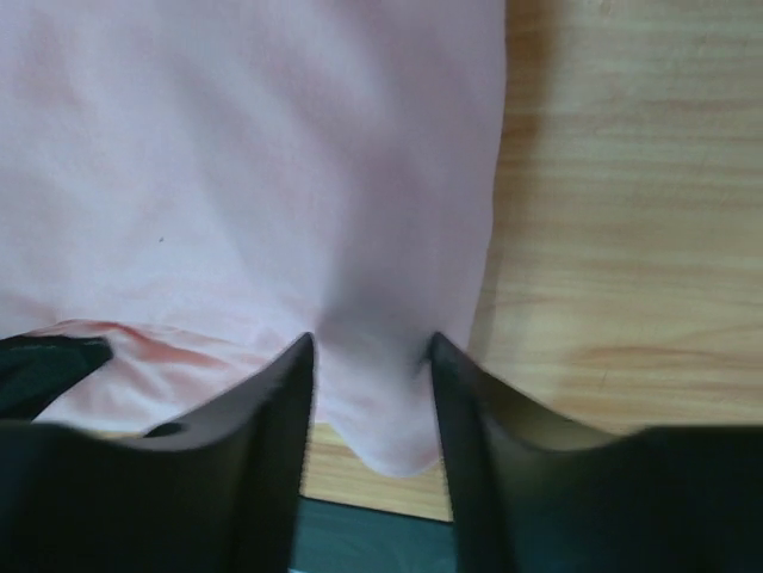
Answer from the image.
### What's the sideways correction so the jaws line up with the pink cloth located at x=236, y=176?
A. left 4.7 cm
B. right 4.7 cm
A.

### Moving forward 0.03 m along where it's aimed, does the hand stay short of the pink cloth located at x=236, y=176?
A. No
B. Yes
B.

